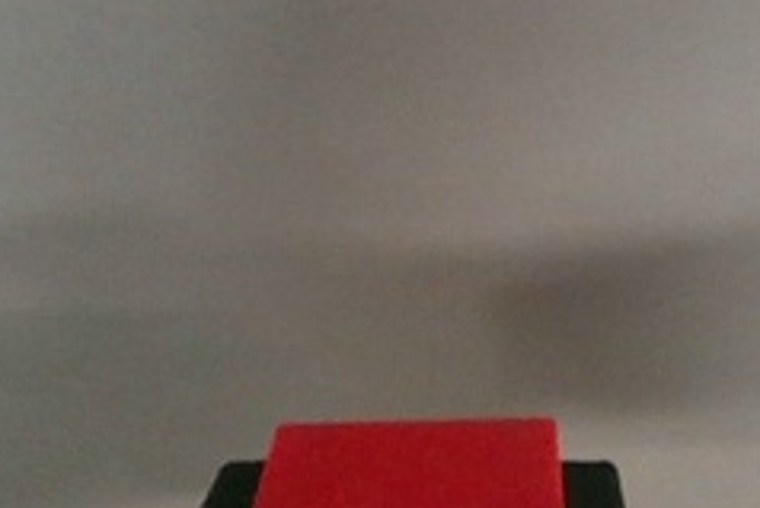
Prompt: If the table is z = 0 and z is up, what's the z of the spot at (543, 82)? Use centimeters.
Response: 0.0

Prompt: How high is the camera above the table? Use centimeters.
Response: 17.1

